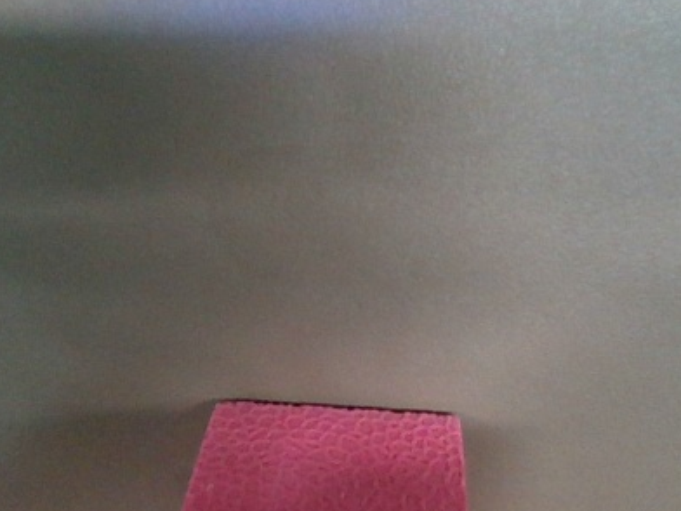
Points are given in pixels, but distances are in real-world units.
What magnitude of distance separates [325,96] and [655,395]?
0.343 feet

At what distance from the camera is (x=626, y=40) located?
0.128m

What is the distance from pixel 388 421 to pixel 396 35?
8.5 cm

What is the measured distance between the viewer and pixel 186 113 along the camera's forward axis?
14.0 cm

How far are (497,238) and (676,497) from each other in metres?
0.089

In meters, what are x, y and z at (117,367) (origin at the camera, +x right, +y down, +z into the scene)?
(-0.054, 0.027, 0.164)

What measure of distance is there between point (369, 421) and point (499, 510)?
4.9cm

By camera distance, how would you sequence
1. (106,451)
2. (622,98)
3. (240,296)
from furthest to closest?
(106,451) > (240,296) > (622,98)

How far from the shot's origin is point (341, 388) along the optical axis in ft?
0.533

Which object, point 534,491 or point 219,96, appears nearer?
point 219,96

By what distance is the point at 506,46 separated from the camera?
5.12 inches

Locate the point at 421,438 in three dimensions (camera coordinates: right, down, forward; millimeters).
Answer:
(19, 42, 151)

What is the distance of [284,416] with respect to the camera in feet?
0.515

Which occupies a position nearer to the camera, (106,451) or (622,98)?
(622,98)

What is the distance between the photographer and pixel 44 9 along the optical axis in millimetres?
134

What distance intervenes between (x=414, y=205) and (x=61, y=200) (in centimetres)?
7.6

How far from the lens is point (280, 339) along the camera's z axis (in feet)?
0.520

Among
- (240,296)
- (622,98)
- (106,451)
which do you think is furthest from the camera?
(106,451)

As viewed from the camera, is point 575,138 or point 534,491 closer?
point 575,138

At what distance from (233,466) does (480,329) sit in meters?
0.063

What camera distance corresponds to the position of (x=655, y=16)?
0.412ft

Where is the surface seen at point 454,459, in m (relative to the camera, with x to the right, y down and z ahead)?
(0.025, 0.046, 0.146)

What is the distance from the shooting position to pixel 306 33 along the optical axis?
0.434ft
